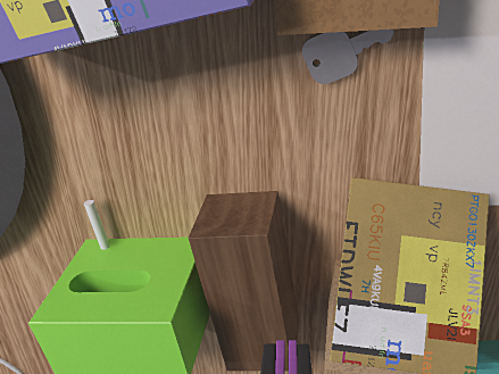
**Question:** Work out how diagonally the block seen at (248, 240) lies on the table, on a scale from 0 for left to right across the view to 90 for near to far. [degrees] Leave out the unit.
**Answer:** 80

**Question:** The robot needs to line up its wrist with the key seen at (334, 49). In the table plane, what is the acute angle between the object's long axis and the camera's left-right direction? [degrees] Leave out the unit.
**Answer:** 28

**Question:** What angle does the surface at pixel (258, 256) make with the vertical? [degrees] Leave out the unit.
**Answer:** 90

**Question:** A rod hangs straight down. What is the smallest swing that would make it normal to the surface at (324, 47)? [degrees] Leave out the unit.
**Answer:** 0

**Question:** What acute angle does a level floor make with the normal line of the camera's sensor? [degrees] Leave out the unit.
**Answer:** 57

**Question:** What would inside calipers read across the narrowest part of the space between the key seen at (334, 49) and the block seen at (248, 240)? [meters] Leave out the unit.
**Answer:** 0.073

